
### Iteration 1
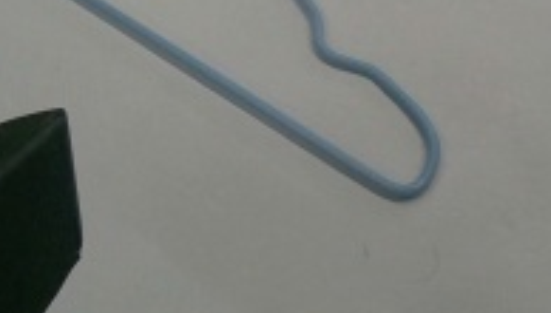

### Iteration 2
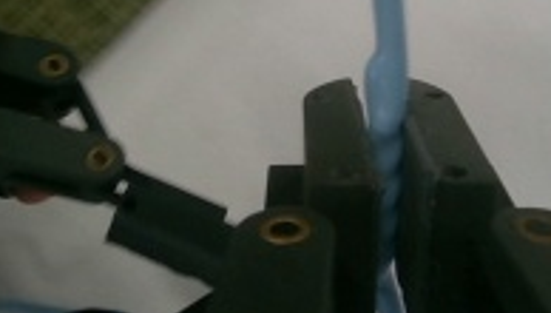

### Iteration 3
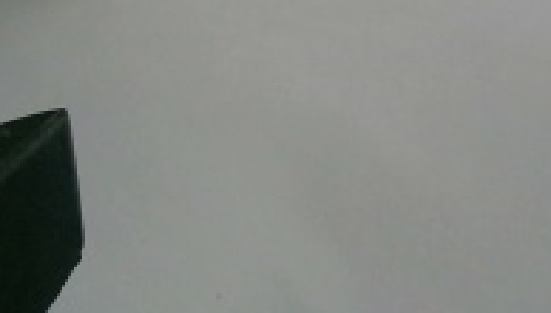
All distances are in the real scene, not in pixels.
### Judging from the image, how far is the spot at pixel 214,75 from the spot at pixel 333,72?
Straight line: 5.9 centimeters.

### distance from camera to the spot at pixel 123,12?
33.8 centimeters, roughly.

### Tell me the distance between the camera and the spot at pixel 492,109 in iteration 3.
It's roughly 25.7 centimeters from the lens.

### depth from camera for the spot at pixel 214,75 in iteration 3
Approximately 30.0 centimeters.

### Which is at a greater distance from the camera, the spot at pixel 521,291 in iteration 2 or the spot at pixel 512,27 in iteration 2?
The spot at pixel 512,27 in iteration 2 is farther.

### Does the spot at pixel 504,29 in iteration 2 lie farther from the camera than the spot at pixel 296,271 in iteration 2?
Yes.

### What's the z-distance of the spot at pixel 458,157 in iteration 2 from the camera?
Its depth is about 8.1 centimeters.

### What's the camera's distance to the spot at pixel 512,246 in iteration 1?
Depth: 19.6 centimeters.

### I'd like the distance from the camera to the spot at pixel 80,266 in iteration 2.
I'd estimate 21.8 centimeters.

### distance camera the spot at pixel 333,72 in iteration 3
It's 28.6 centimeters away.

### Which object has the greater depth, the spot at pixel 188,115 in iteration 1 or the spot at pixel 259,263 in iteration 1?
The farther one is the spot at pixel 188,115 in iteration 1.

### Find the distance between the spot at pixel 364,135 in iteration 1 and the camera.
Close to 22.5 centimeters.

